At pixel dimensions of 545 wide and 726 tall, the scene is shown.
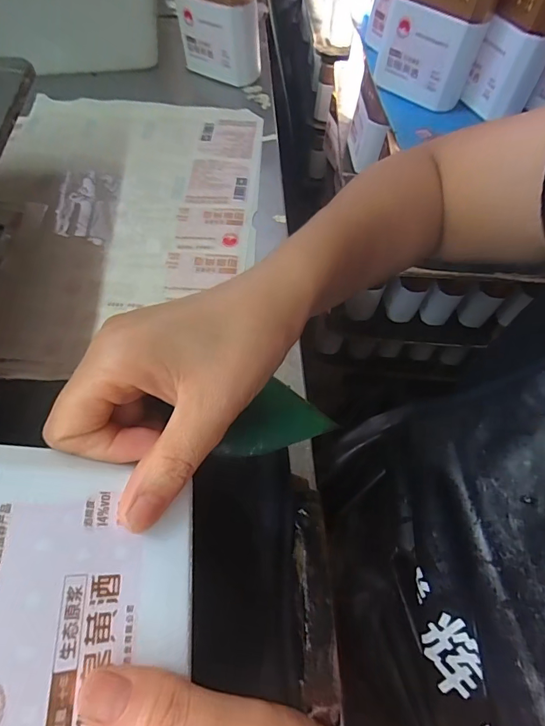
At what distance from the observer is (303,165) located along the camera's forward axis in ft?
4.416

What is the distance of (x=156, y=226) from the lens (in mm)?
460

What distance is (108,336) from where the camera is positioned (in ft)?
0.540

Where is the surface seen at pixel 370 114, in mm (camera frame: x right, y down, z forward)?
(159, -402, 671)

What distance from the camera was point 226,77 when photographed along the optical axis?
1.955 feet

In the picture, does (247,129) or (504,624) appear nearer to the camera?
(504,624)

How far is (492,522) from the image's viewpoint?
0.205 metres

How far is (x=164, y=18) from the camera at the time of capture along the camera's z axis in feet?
2.305

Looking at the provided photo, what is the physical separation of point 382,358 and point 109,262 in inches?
28.29

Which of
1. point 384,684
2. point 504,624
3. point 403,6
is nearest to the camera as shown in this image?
point 504,624

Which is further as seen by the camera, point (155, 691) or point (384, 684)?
point (384, 684)

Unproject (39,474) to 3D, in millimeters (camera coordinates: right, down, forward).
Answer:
(-87, 41, 156)

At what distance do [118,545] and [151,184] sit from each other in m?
0.435

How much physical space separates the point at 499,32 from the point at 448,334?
47.3 cm

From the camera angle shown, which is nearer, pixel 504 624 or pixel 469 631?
pixel 504 624

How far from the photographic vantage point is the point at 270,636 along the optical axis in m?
0.204

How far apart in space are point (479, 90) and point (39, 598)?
653 mm

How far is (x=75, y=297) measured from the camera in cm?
40.6

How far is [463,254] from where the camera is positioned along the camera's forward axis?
30.5 centimetres

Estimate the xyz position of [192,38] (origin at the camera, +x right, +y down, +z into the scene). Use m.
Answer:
(-0.109, -0.445, 0.575)

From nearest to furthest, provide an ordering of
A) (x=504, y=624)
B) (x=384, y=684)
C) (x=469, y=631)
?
(x=504, y=624) → (x=469, y=631) → (x=384, y=684)

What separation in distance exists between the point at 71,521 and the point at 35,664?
0.043 metres

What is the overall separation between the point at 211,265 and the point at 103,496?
1.003 feet
